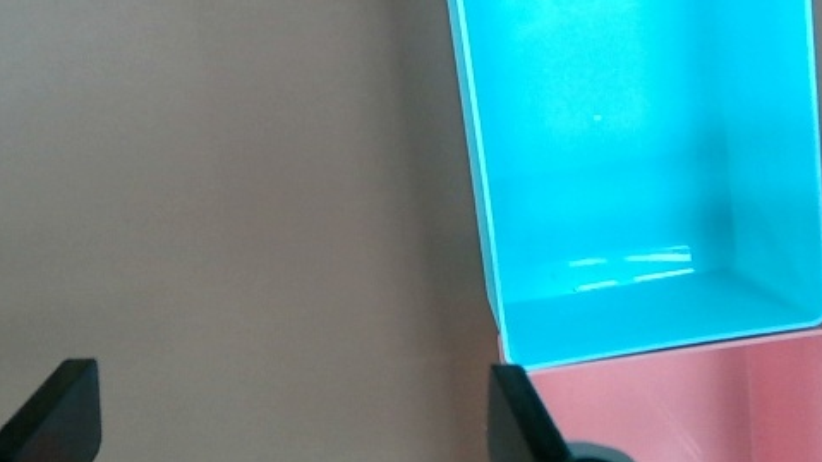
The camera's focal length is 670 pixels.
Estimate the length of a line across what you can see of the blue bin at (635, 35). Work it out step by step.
Physical span ≈ 24.3 cm
Opposite edges: (469, 148), (816, 101)
Span in pixels = √((816 - 469)² + (148 - 101)²) = 350 px
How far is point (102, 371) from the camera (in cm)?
58.8
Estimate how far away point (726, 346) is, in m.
0.477
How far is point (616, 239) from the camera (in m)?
0.571
